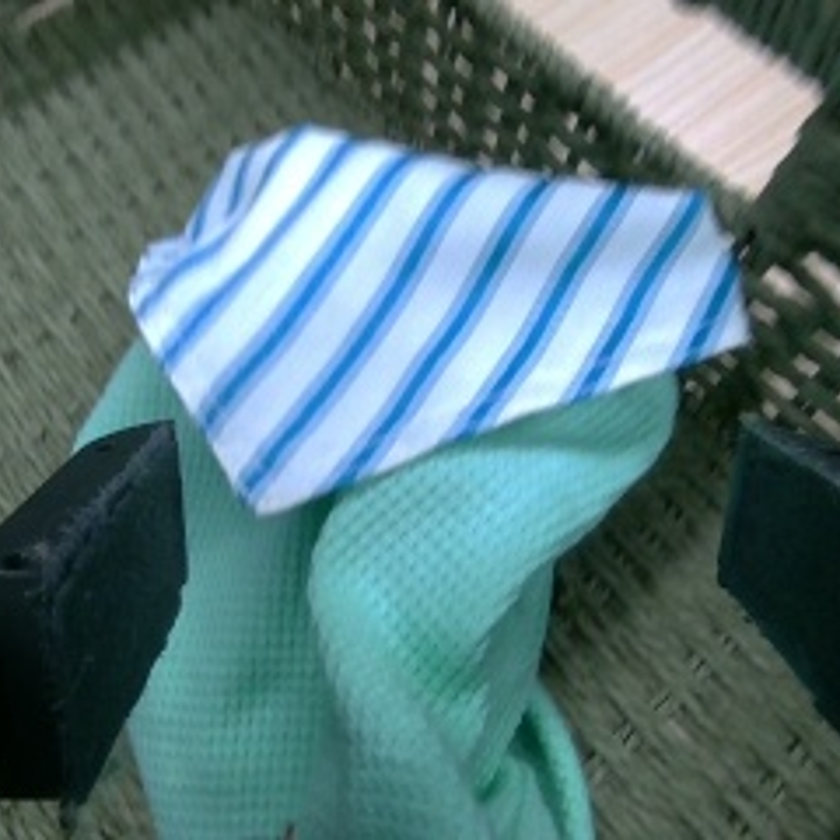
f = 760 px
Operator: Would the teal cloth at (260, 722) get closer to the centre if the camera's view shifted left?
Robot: yes
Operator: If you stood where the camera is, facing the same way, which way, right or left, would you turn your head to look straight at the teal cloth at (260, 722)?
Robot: left
